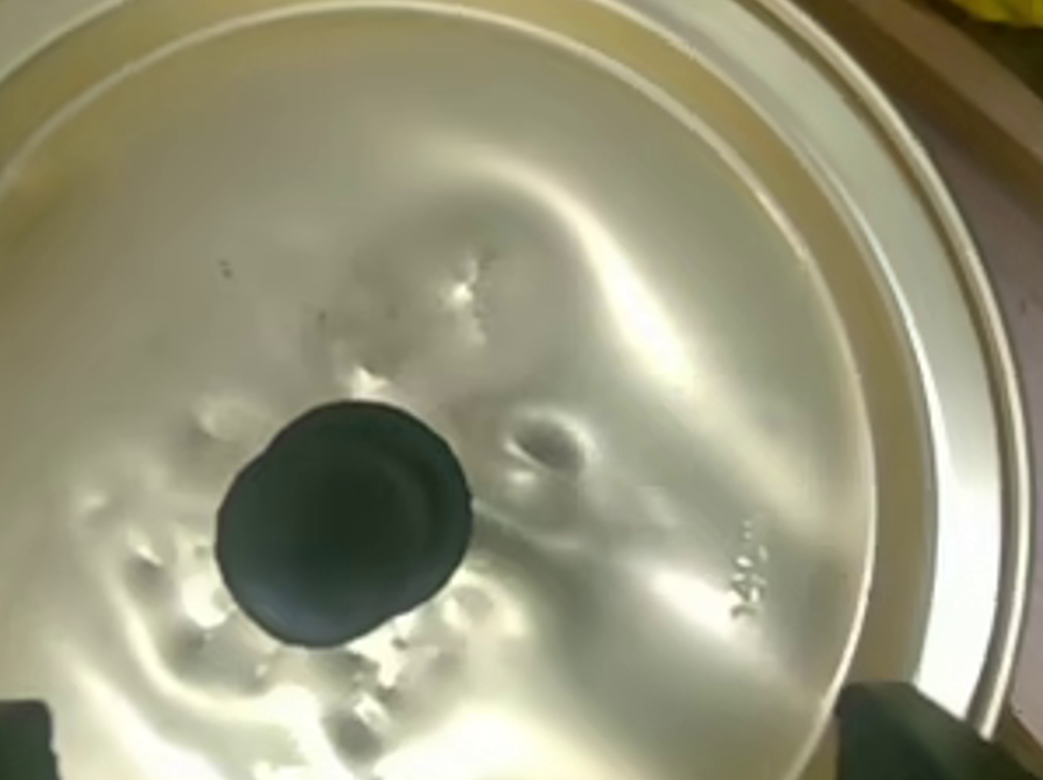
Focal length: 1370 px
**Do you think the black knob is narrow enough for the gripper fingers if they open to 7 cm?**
Yes.

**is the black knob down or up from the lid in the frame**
Down.

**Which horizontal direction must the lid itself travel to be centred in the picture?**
Right.

